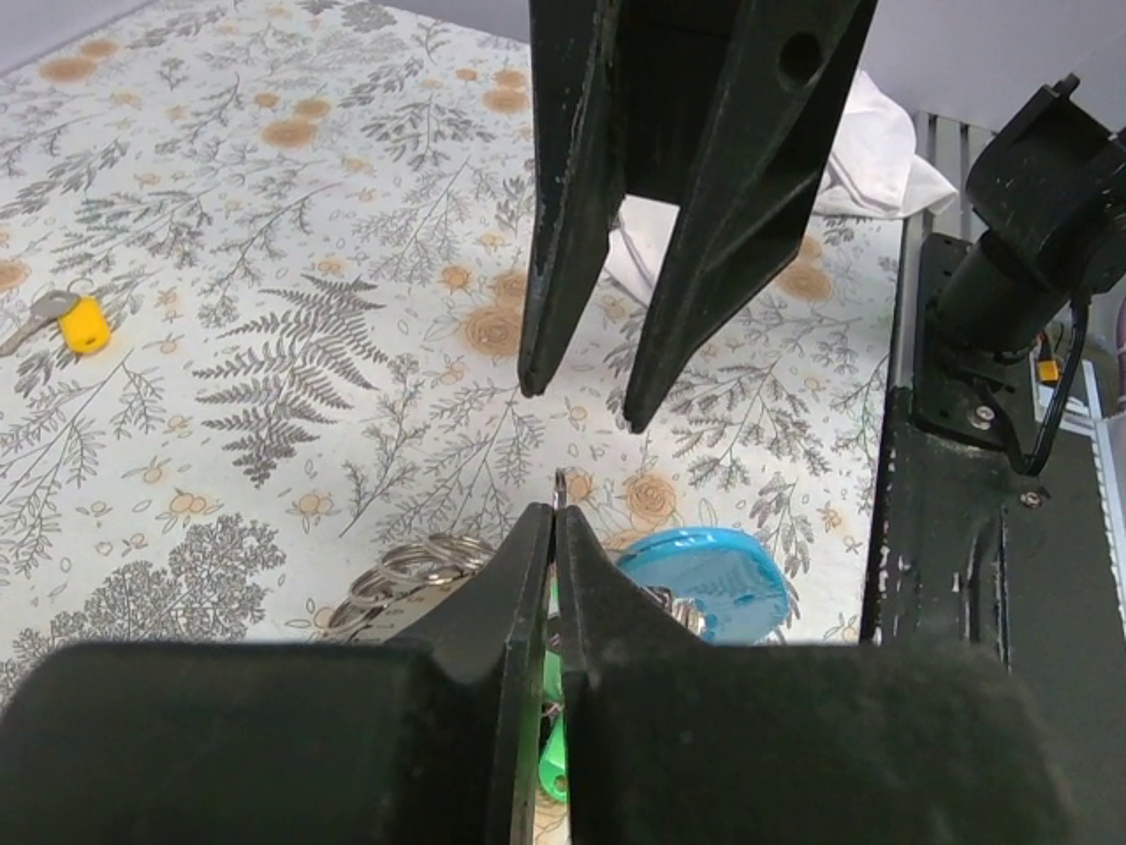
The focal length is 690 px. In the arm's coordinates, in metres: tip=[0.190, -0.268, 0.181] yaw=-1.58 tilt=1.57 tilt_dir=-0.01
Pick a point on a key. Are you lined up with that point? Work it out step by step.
Key: pixel (57, 303)
Spot straight below the gripper: (517, 739)
Error right in the picture: about -0.276 m
Error up in the picture: about 0.224 m
Picture right, in the arm's axes = (cos(yaw), sin(yaw)) = (cos(-1.58), sin(-1.58)) = (-0.009, -1.000)
Picture up, in the arm's axes = (-sin(yaw), cos(yaw)) = (1.000, -0.009)
Move = error right * picture right + error up * picture up = -0.276 * (-0.009, -1.000) + 0.224 * (1.000, -0.009) = (0.226, 0.274) m
Target = tip + move = (0.190, -0.268) + (0.226, 0.274) = (0.416, 0.006) m
Length of the move = sqrt(0.226^2 + 0.274^2) = 0.355 m
Lined up (within 0.02 m)? 0.355 >= 0.02, so no
